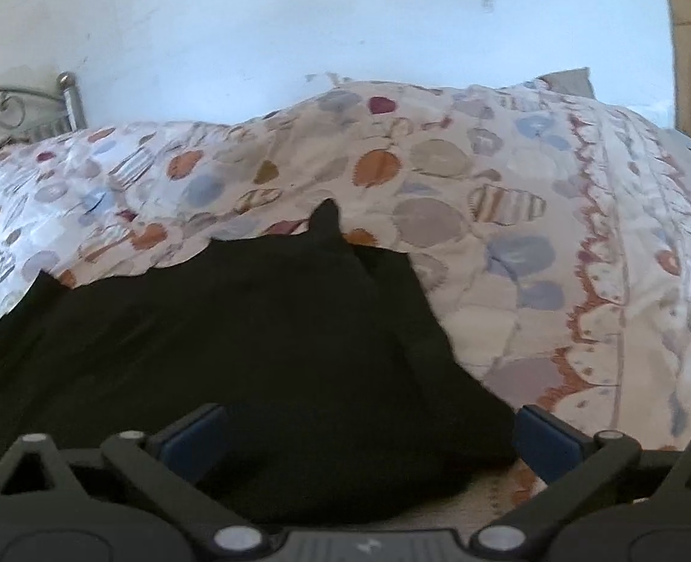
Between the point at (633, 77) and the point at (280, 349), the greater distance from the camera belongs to the point at (633, 77).
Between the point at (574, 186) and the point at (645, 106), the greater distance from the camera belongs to the point at (645, 106).
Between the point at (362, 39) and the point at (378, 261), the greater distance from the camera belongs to the point at (362, 39).
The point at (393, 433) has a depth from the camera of 0.185 metres.
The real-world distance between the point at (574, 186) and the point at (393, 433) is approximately 0.360 metres.
